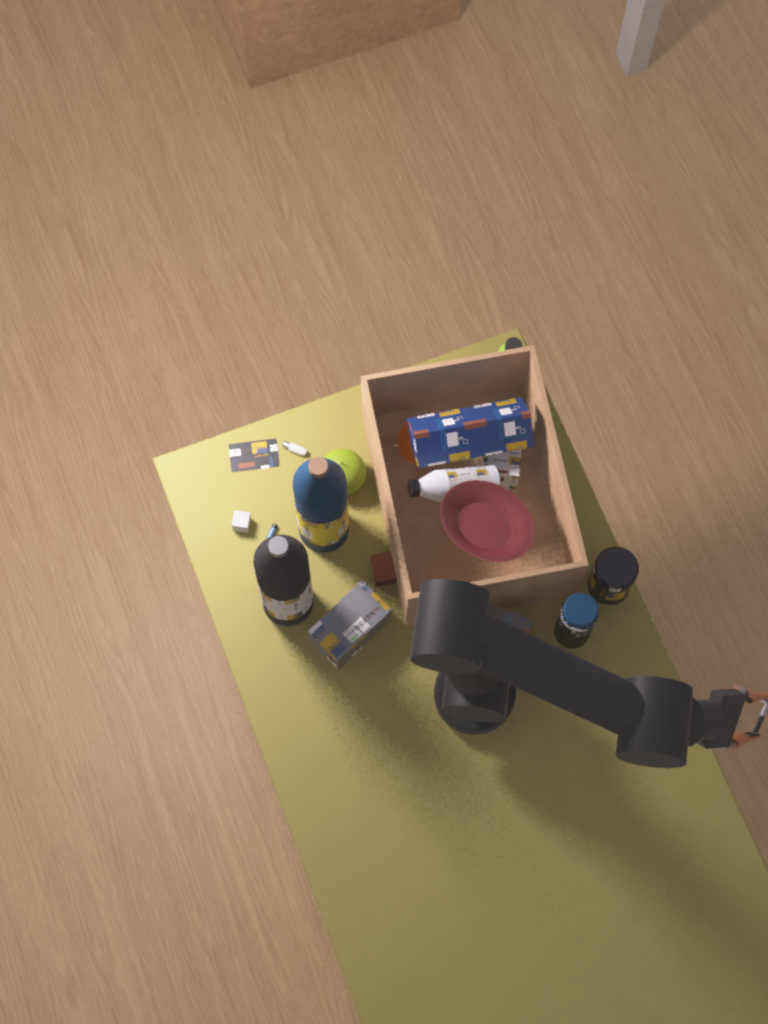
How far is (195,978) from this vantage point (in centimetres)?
349.4

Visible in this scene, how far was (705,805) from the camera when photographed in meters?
2.783

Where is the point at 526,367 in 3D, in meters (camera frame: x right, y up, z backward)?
(0.248, 0.252, -2.933)

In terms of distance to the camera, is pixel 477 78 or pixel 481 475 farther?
pixel 477 78

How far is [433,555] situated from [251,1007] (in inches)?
45.43

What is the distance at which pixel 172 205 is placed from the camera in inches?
161.08

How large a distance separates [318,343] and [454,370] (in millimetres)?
1133

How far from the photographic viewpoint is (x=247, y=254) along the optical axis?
159.38 inches

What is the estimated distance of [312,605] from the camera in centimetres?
287.8

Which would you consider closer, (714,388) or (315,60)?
(714,388)

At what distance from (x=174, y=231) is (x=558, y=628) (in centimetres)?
171.9

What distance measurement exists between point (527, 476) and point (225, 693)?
1.046m

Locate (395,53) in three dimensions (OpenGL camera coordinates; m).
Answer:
(0.029, 1.153, -4.236)

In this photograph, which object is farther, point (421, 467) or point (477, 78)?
point (477, 78)

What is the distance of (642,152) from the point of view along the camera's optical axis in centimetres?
414.5

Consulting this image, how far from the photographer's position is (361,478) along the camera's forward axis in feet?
9.561

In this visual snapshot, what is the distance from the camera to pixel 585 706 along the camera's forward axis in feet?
8.052

